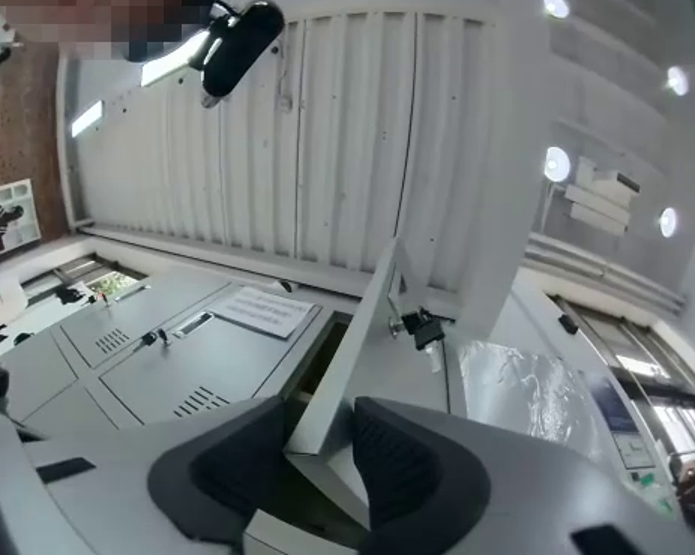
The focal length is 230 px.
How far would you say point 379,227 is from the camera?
59.99 inches

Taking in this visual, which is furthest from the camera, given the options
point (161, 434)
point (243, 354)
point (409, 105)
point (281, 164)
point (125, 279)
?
point (125, 279)

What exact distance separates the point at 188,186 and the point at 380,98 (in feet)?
5.91

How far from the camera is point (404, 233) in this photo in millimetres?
1493

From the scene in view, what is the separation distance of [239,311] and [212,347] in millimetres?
127

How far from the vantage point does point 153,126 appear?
1591 mm

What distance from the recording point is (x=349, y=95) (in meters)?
1.25

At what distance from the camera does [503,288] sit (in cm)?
119.8

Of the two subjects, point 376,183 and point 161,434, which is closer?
point 161,434

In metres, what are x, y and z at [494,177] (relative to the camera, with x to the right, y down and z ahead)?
(0.841, -0.565, 1.147)

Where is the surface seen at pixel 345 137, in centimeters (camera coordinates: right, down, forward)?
(0.7, -91.0, 135.5)

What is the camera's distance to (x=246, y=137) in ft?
4.87

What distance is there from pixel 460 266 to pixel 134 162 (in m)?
3.44

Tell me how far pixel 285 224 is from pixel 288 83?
3.376 ft

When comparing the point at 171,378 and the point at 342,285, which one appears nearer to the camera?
the point at 171,378

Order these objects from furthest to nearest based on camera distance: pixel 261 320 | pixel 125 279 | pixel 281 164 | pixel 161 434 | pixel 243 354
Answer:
pixel 125 279, pixel 281 164, pixel 261 320, pixel 243 354, pixel 161 434

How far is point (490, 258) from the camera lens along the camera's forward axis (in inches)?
46.34

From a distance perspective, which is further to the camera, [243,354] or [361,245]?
[361,245]

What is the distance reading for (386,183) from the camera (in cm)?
140.8

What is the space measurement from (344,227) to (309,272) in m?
0.40

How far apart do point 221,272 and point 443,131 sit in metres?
1.84

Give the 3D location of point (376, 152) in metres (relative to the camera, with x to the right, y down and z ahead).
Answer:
(0.192, -0.792, 1.352)

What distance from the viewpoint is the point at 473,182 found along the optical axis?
1270 mm
